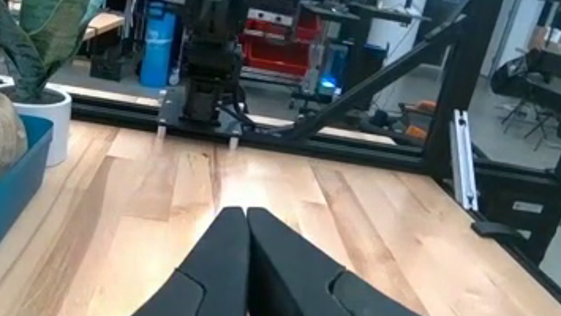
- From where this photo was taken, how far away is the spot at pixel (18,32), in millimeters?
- That's 494 millimeters.
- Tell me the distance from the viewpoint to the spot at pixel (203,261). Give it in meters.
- 0.079 meters.
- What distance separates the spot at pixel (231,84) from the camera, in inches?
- Around 29.6 inches.
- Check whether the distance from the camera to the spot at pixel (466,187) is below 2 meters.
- yes
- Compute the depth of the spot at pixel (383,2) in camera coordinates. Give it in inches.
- 176.0 inches from the camera.
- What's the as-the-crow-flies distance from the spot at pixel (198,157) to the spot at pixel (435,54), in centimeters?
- roughly 37.2 centimeters
